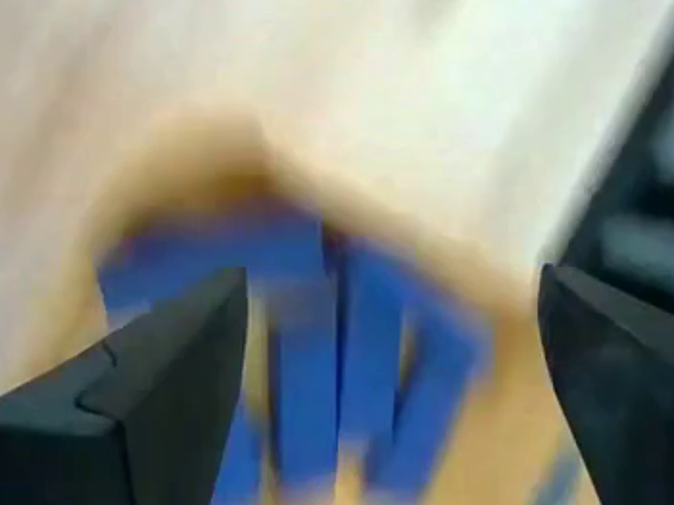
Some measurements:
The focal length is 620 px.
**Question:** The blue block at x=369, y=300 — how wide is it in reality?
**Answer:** Around 2.5 cm

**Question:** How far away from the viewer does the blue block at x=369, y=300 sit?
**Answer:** Around 24.6 cm

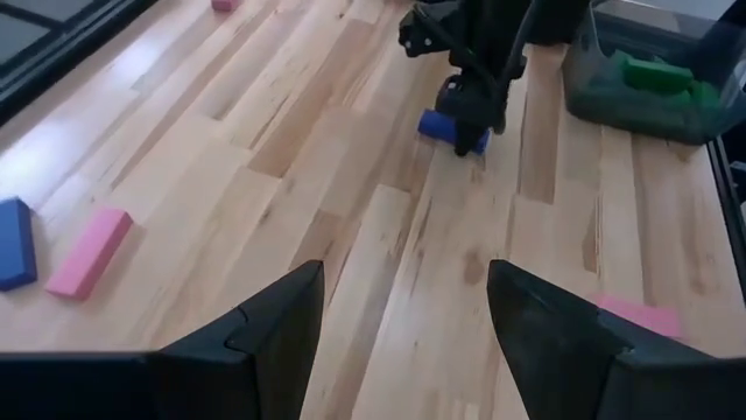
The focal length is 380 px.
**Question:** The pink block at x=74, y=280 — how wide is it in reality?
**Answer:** Around 2.7 cm

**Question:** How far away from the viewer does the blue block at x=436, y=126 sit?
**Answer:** Around 41.0 cm

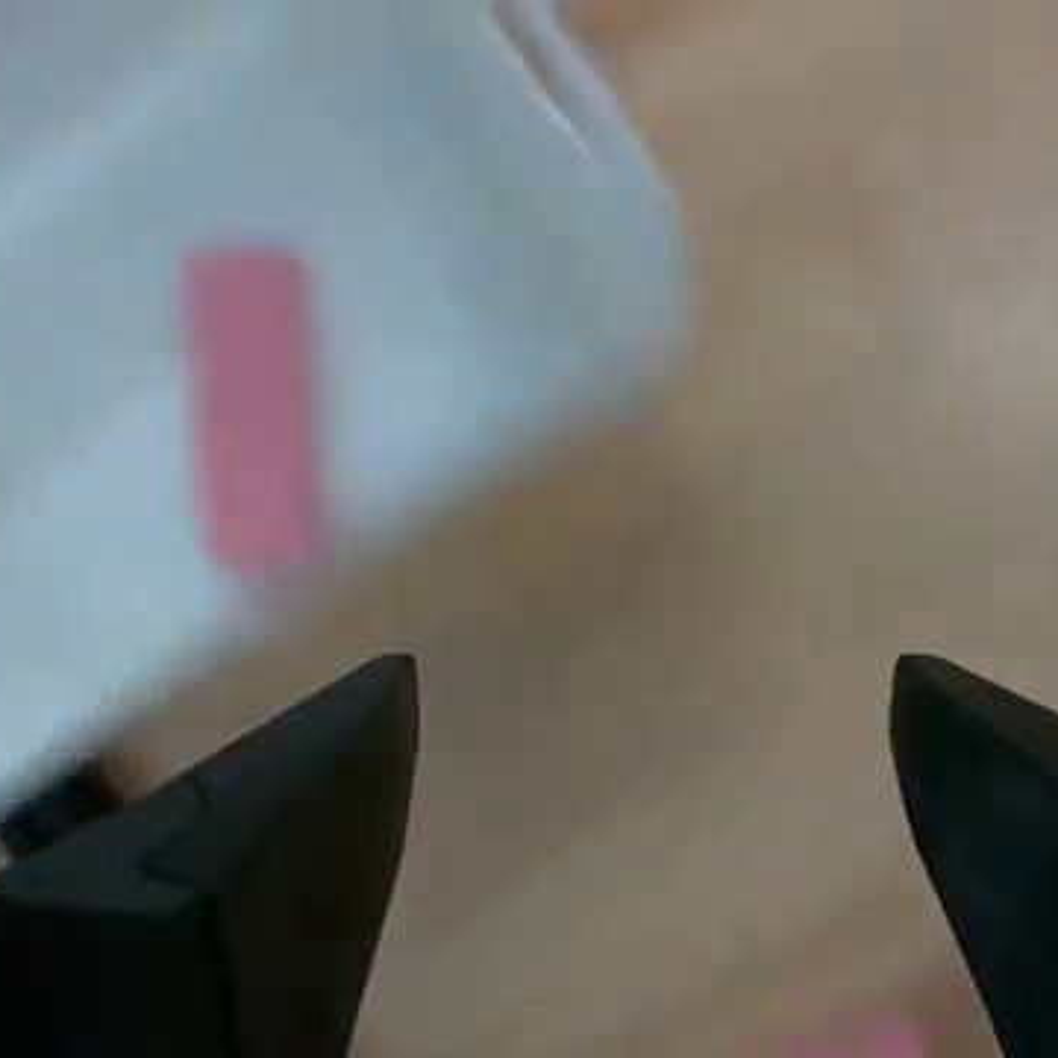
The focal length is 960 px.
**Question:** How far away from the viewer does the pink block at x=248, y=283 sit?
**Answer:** Around 23.8 cm

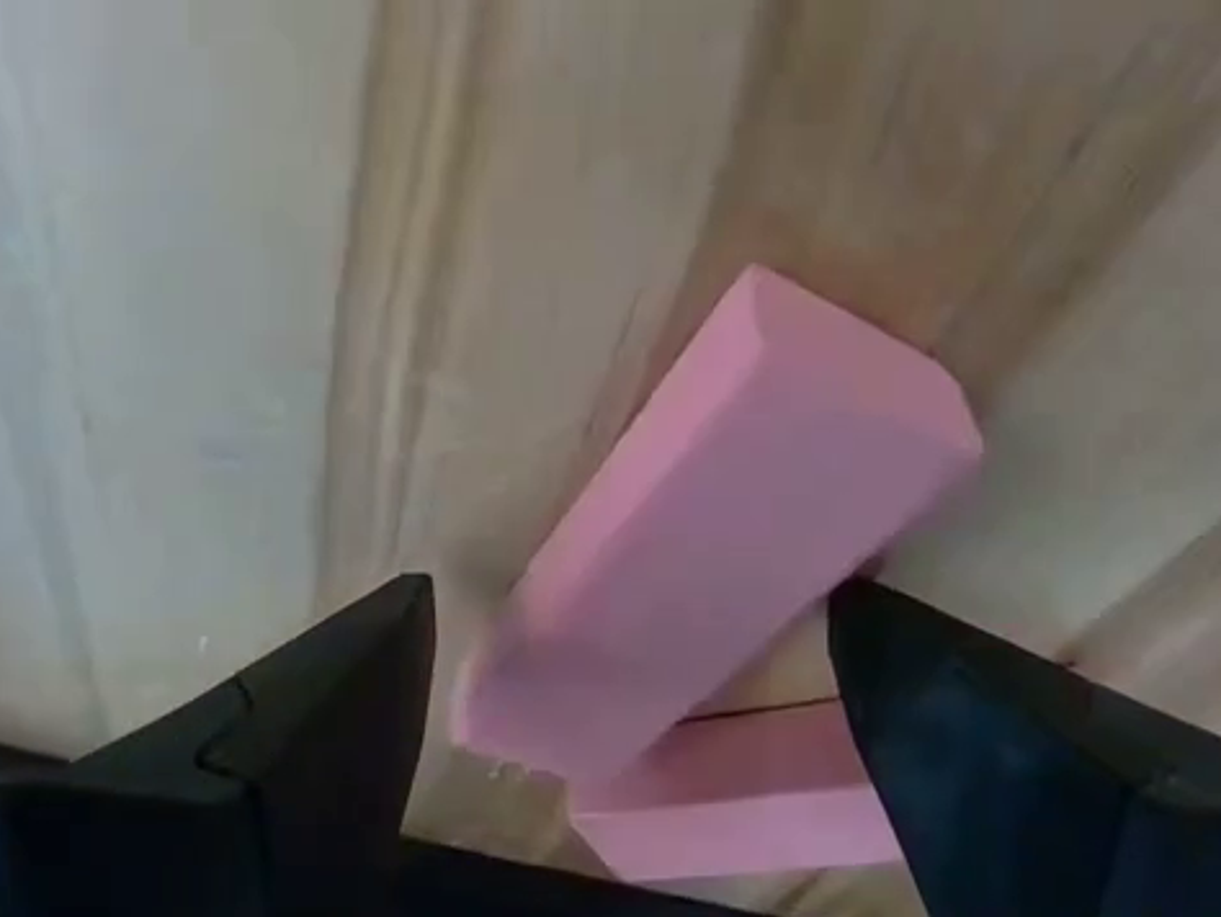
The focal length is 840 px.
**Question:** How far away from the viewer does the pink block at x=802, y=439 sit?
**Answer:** Around 7.3 cm

